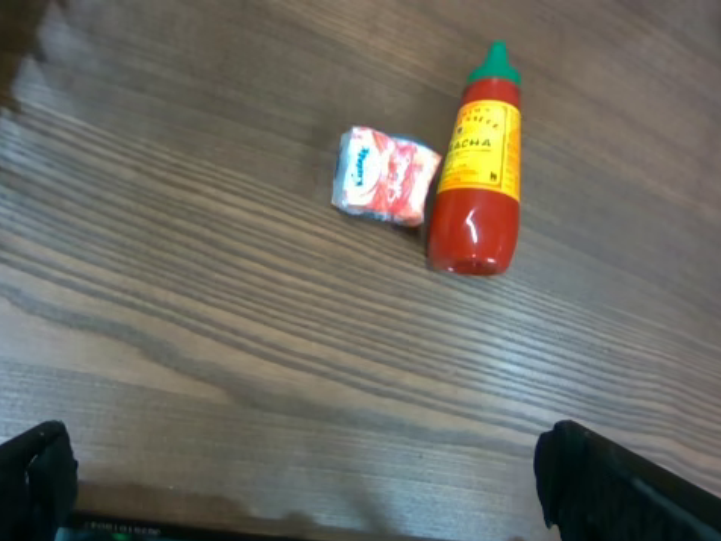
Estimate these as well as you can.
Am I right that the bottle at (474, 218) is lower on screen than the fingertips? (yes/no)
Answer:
No.
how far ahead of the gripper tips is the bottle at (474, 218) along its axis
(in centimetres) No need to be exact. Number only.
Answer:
25
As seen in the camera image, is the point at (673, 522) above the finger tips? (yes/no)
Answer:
No.
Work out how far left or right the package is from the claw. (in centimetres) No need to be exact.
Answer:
right by 5
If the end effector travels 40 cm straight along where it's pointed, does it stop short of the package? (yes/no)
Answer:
No.
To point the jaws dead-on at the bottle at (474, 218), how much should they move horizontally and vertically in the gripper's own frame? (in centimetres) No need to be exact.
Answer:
right by 11 and down by 4
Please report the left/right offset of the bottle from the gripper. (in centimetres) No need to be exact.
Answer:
right by 11
